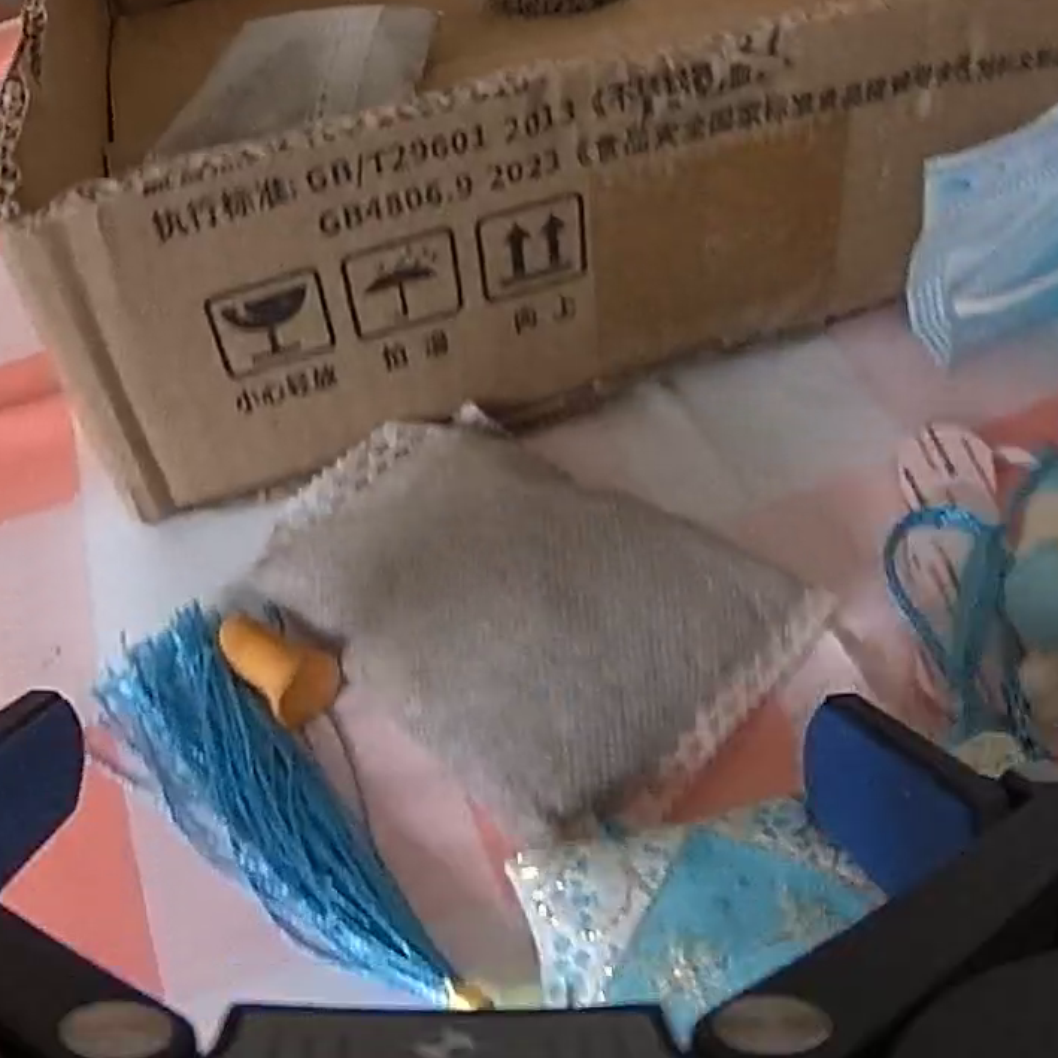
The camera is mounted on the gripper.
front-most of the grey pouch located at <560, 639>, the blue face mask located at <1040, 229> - The grey pouch
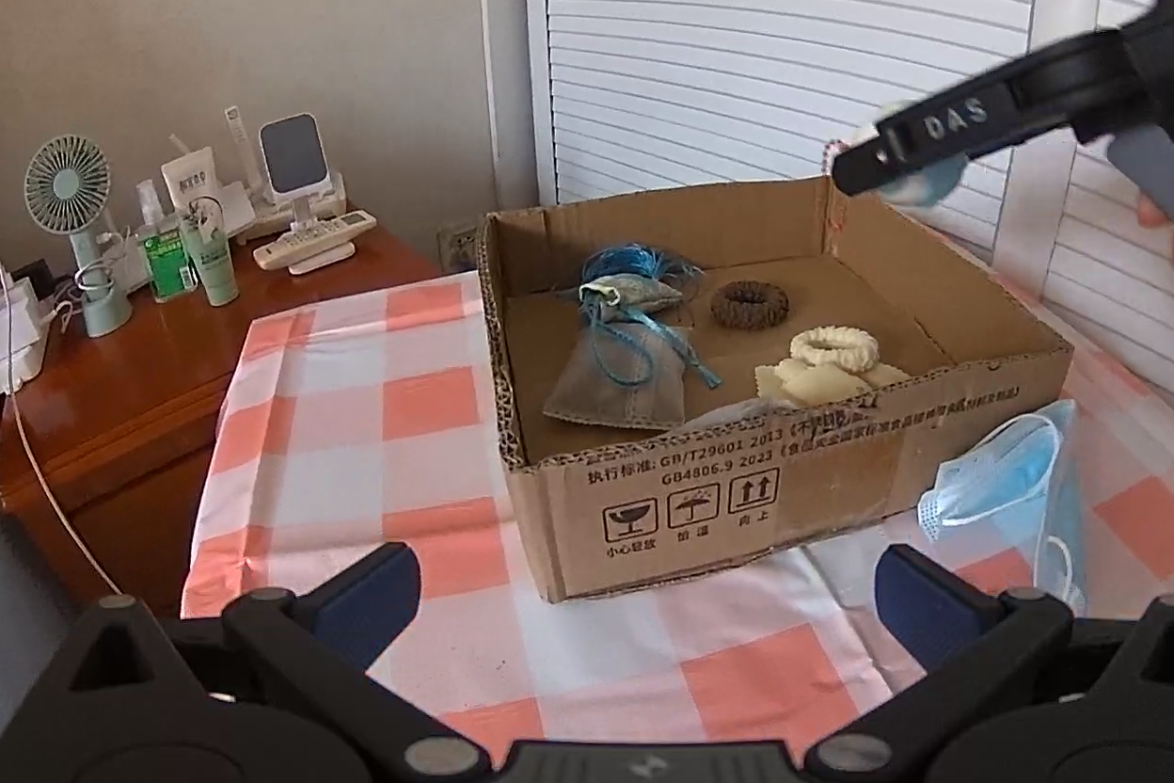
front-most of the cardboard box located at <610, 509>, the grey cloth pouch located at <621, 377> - The cardboard box
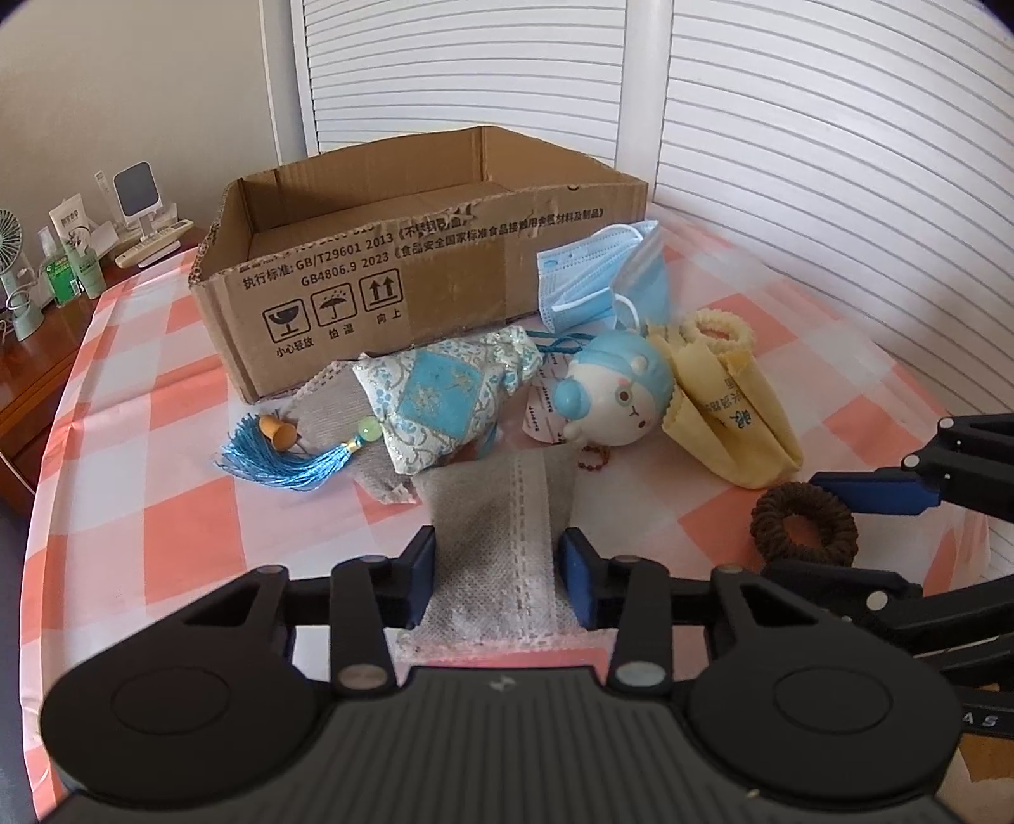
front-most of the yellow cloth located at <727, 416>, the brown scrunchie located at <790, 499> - The brown scrunchie
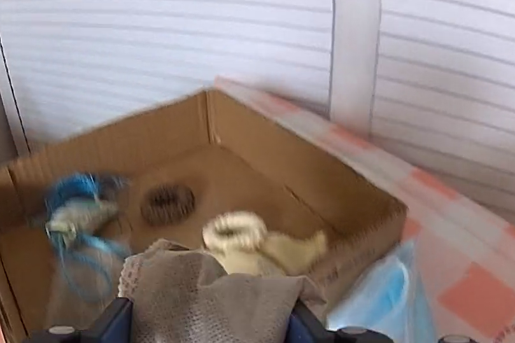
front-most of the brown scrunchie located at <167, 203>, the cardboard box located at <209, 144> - The brown scrunchie
